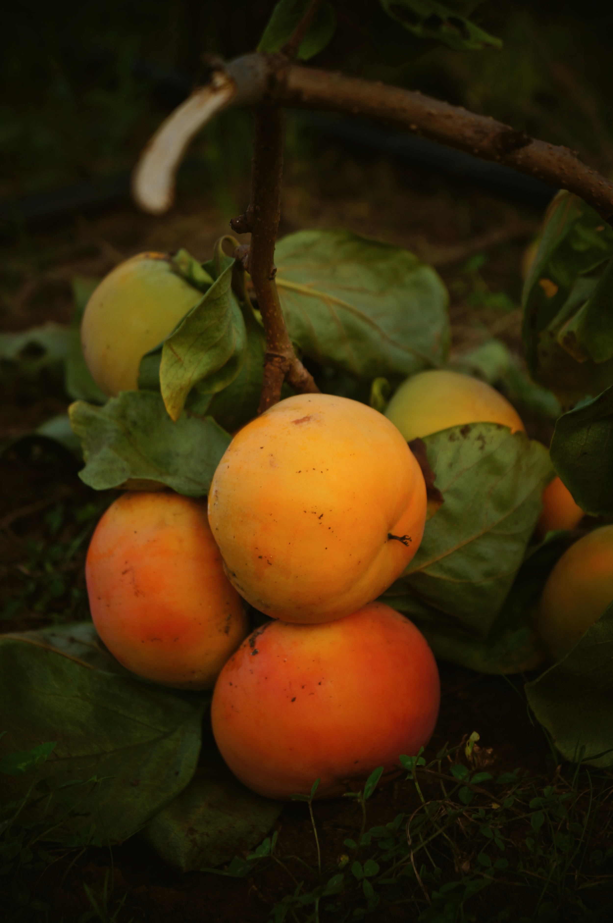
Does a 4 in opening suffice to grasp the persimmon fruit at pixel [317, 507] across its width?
yes
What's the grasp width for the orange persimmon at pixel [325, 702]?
approx. 3 in
